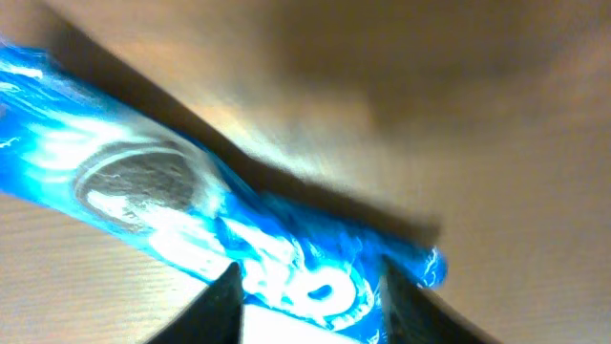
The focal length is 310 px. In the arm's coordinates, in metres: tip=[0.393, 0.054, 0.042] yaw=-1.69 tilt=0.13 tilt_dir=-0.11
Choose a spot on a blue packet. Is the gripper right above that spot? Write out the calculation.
Blue packet: at (96, 162)
Spot straight below the gripper: (302, 234)
Gap right in the picture: about -0.073 m
Gap up in the picture: about 0.031 m
Picture right, in the arm's axes = (cos(yaw), sin(yaw)) = (cos(-1.69), sin(-1.69)) = (-0.119, -0.993)
Picture up, in the arm's axes = (-sin(yaw), cos(yaw)) = (0.993, -0.119)
Move = gap right * picture right + gap up * picture up = -0.073 * (-0.119, -0.993) + 0.031 * (0.993, -0.119) = (0.039, 0.069) m
Target = tip + move = (0.393, 0.054) + (0.039, 0.069) = (0.432, 0.123) m
Length of the move = sqrt(0.039^2 + 0.069^2) = 0.079 m
Lined up (within 0.02 m)? 0.079 >= 0.02, so no
